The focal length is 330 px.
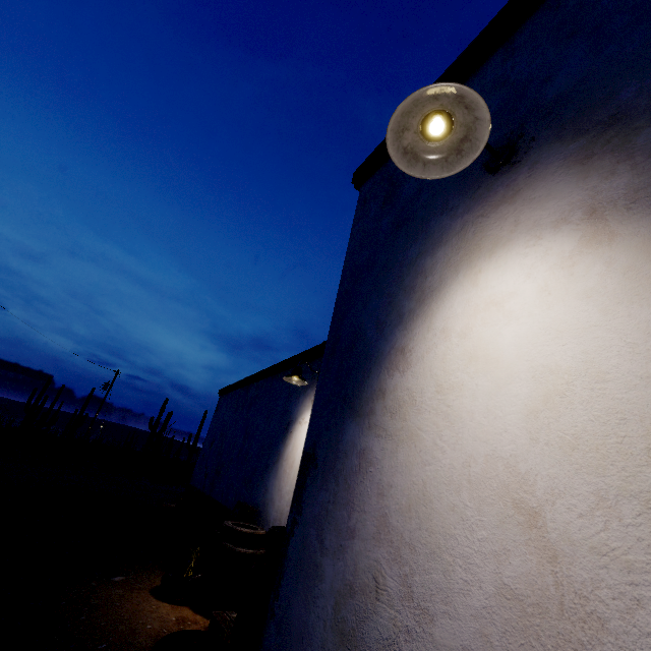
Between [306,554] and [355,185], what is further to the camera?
[355,185]

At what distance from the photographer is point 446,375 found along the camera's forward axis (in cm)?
158

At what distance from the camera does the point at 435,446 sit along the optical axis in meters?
1.47

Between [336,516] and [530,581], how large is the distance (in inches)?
42.3

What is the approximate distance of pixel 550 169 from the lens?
5.03ft

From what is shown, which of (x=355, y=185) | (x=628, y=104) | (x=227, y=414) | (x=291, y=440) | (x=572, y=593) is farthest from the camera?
(x=227, y=414)

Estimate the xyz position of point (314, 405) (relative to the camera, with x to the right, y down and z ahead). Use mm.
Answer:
(-85, 633, 2582)

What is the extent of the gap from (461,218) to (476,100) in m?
0.68

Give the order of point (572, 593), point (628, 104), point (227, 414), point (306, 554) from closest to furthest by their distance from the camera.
point (572, 593)
point (628, 104)
point (306, 554)
point (227, 414)

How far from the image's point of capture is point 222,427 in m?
10.7

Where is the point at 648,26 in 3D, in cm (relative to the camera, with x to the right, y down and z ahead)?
(138, -128, 139)

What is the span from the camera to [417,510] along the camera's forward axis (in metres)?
1.42

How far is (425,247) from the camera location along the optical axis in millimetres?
2145

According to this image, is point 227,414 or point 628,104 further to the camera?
point 227,414

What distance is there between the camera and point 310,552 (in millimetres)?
1916

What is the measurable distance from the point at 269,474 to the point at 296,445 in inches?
42.2

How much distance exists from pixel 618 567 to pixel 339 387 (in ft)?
5.50

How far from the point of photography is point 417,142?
1.65 metres

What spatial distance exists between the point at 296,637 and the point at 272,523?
431 cm

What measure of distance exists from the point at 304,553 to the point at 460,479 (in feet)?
3.94

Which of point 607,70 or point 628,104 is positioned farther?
point 607,70

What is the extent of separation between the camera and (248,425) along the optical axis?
861cm

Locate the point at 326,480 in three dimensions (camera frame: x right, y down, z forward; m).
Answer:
(0.00, 0.98, 2.07)
